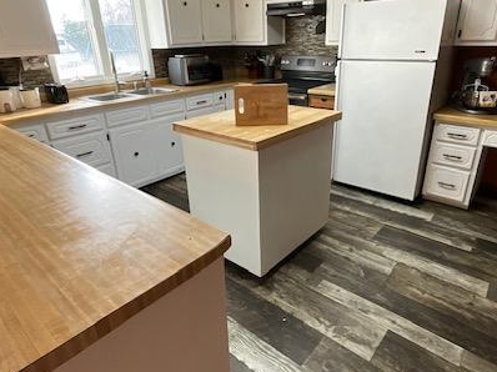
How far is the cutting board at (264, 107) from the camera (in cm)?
178.7
